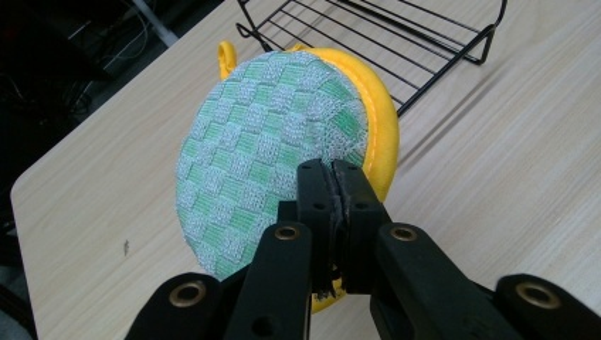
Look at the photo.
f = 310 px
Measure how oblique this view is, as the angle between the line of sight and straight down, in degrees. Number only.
31
